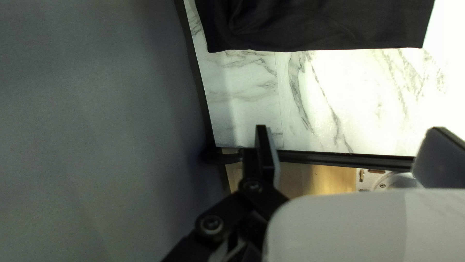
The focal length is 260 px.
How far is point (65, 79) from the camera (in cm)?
31.7
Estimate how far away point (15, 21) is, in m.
0.27
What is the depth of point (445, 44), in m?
0.36
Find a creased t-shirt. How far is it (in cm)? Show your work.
Location: (280, 25)
Endpoints: (203, 26), (427, 26)
Size in the image = 427 - 203 = 224 px
Real size ≈ 34.0 cm
Distance = focal length × real size / size in the image = 260 × 34.0 / 224 = 39.5 cm
